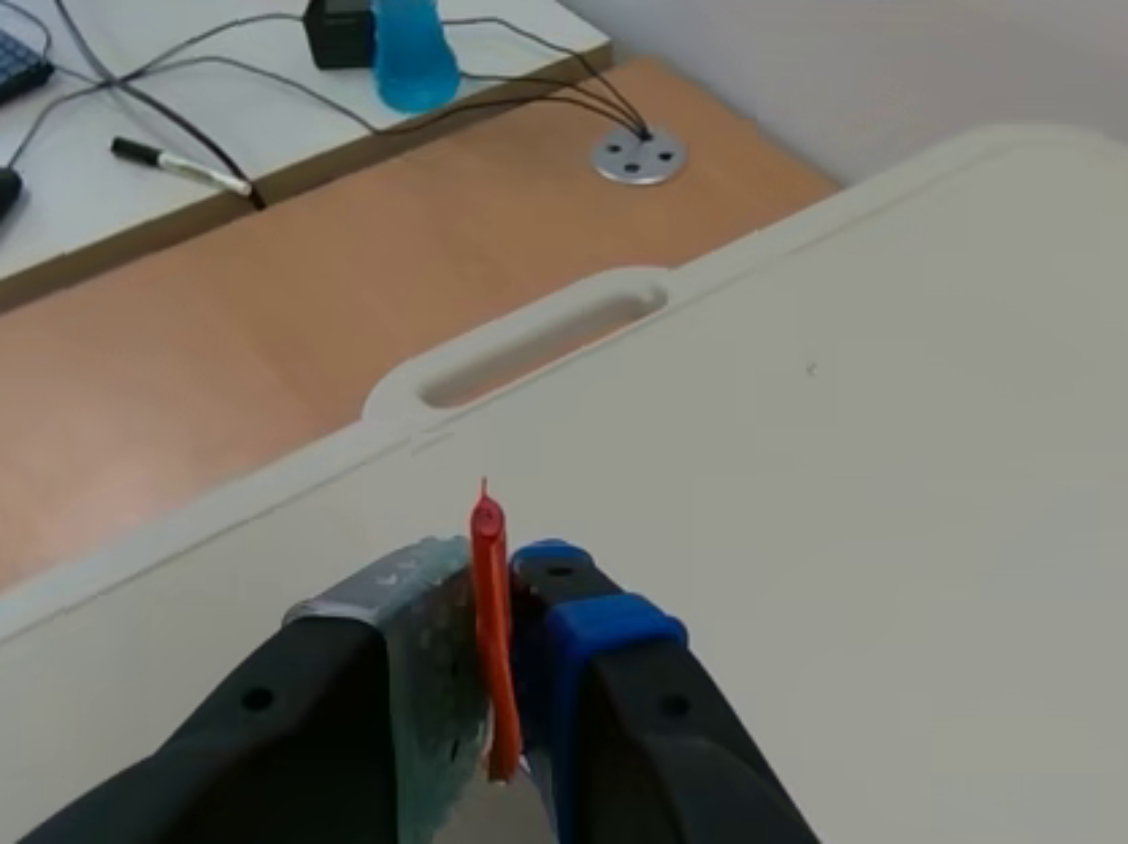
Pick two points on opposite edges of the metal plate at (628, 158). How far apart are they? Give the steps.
Real size ≈ 7.1 cm
Opposite edges: (593, 156), (685, 156)
Size in the image = 685 - 593 = 92 px
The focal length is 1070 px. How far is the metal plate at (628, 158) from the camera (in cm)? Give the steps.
Distance = focal length × real size / size in the image = 1070 × 7.1 / 92 = 82.6 cm
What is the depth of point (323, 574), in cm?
33.1
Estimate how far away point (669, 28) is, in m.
0.880
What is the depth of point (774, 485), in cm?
34.9
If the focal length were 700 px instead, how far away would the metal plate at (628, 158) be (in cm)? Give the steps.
Distance = focal length × real size / size in the image = 700 × 7.1 / 92 = 54.0 cm
